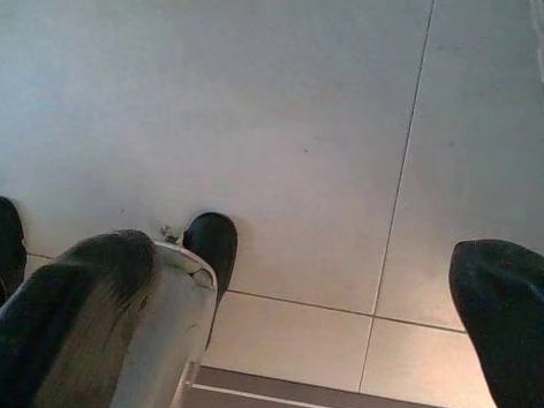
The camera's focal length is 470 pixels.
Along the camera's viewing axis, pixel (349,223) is 63 cm out.
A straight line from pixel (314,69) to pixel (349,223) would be 21 cm long.
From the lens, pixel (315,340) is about 64 cm away.
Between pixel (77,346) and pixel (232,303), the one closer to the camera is pixel (77,346).
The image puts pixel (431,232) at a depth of 63 cm.
